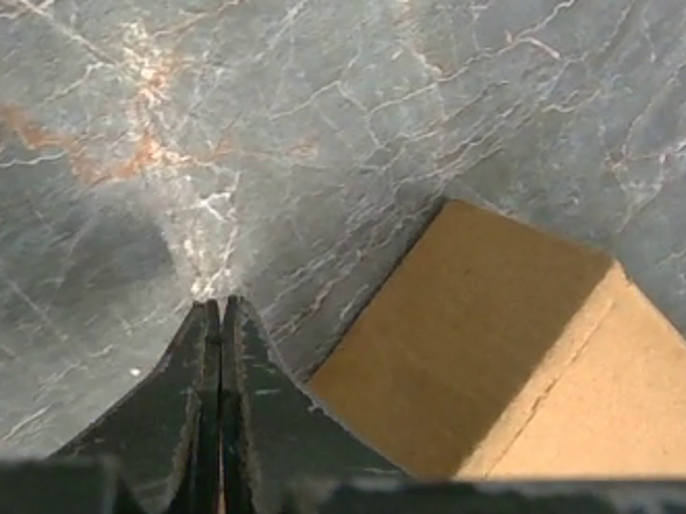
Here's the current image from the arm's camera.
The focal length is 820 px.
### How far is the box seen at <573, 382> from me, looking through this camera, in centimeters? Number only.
15.6

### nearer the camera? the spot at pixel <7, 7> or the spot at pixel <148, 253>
spot at pixel <7, 7>

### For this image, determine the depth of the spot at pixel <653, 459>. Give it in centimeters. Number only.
17.1

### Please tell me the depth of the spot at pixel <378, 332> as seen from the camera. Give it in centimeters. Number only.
18.3

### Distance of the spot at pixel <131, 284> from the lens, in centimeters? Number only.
16.0

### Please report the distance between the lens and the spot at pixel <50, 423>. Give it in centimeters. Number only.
16.1

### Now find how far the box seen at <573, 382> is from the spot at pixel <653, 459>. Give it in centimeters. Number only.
2.9

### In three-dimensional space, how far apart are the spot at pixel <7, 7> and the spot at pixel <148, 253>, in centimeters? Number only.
5.4

